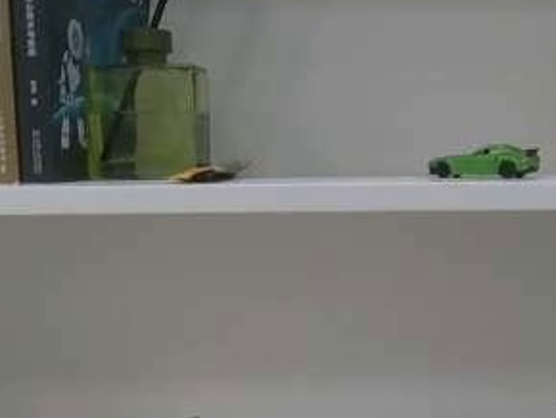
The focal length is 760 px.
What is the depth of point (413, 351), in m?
0.744
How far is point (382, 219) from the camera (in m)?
0.723
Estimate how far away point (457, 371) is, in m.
0.747
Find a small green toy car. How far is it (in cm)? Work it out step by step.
Location: (505, 162)
Opposite edges: (430, 161), (539, 161)
Size in the image = 539 - 430 = 109 px
Physical size ≈ 8.0 cm
Depth = focal length * physical size / size in the image = 760 * 8.0 / 109 = 55.8 cm
